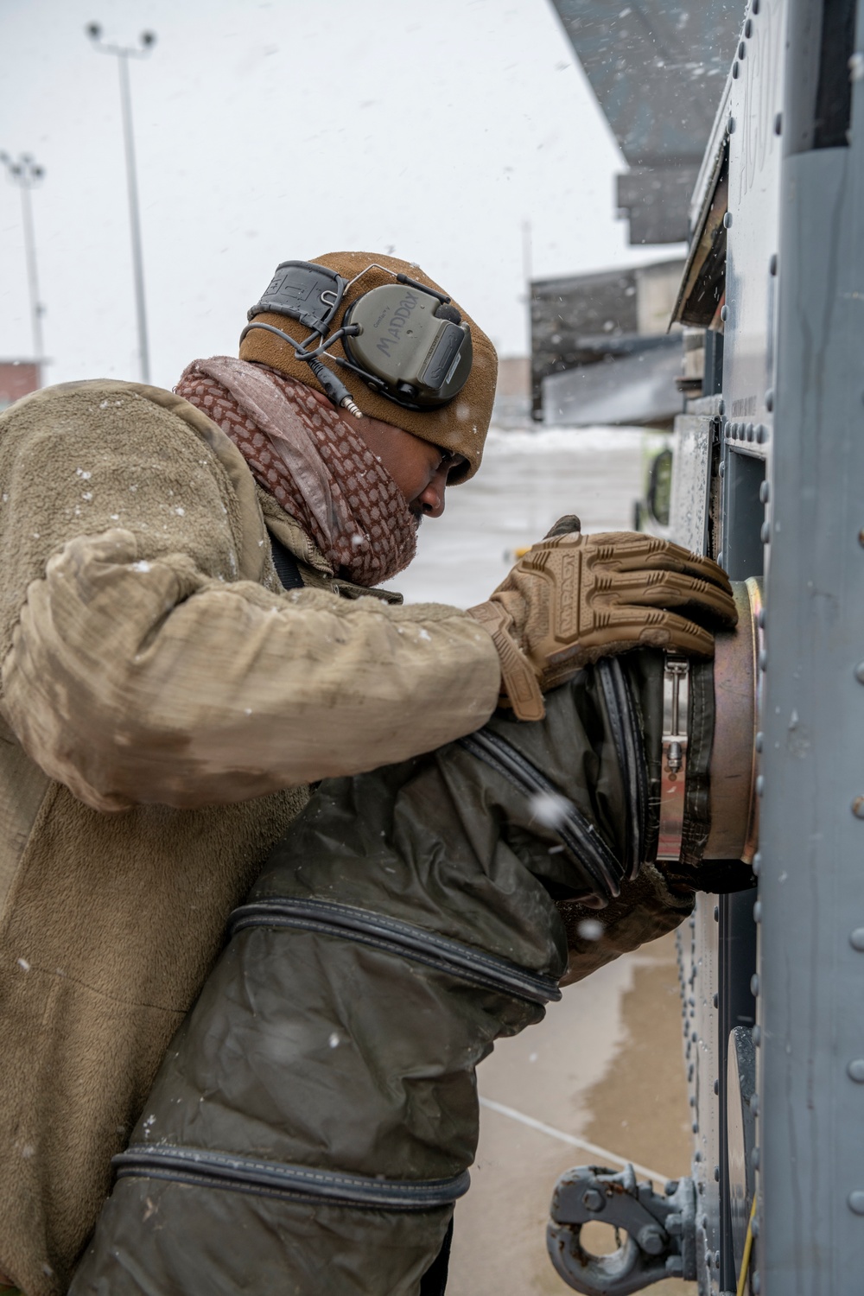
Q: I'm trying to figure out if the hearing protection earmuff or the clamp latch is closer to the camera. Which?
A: The clamp latch
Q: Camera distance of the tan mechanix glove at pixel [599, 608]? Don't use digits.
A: Four feet
